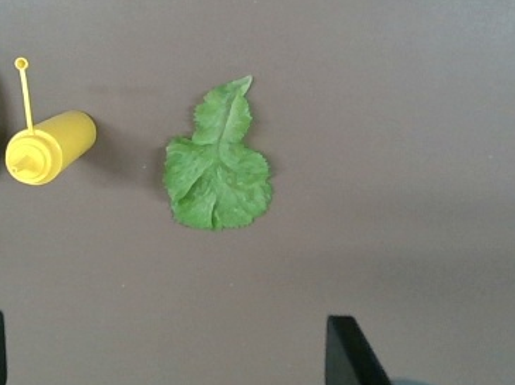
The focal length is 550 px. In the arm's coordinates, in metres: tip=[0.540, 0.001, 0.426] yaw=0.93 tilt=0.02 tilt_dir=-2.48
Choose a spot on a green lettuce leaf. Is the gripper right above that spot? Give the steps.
Green lettuce leaf: at (217, 161)
Going straight down, the gripper lands at: (201, 142)
Offset right in the picture ~ 0.018 m
Offset up in the picture ~ -0.020 m
Picture right, in the arm's axes = (cos(yaw), sin(yaw)) = (cos(0.93), sin(0.93)) = (0.598, 0.802)
Picture up, in the arm's axes = (-sin(yaw), cos(yaw)) = (-0.802, 0.598)
Move = offset right * picture right + offset up * picture up = 0.018 * (0.598, 0.802) + (-0.020) * (-0.802, 0.598) = (0.027, 0.002) m
Target = tip + move = (0.540, 0.001) + (0.027, 0.002) = (0.567, 0.003) m
Distance to move = sqrt(0.027**2 + 0.002**2) = 0.027 m
Lined up (within 0.02 m)? 0.027 >= 0.02, so no
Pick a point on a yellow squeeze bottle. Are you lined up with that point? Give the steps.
Yellow squeeze bottle: at (51, 145)
Going straight down, the gripper lands at: (201, 142)
Offset right in the picture ~ -0.120 m
Offset up in the picture ~ 0.017 m
Picture right, in the arm's axes = (cos(yaw), sin(yaw)) = (cos(0.93), sin(0.93)) = (0.598, 0.802)
Picture up, in the arm's axes = (-sin(yaw), cos(yaw)) = (-0.802, 0.598)
Move = offset right * picture right + offset up * picture up = -0.120 * (0.598, 0.802) + 0.017 * (-0.802, 0.598) = (-0.085, -0.086) m
Target = tip + move = (0.540, 0.001) + (-0.085, -0.086) = (0.455, -0.085) m
Distance to move = sqrt((-0.085)**2 + (-0.086)**2) = 0.121 m
Lined up (within 0.02 m)? 0.121 >= 0.02, so no
